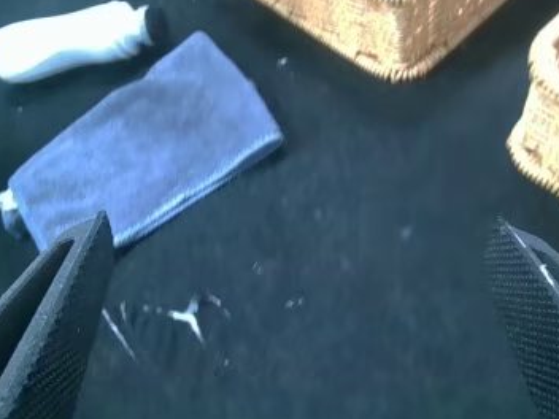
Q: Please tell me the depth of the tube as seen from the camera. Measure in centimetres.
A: 39.4 centimetres
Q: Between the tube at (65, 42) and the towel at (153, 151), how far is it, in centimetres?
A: 13.9 centimetres
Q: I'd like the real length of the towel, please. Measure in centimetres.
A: 17.1 centimetres
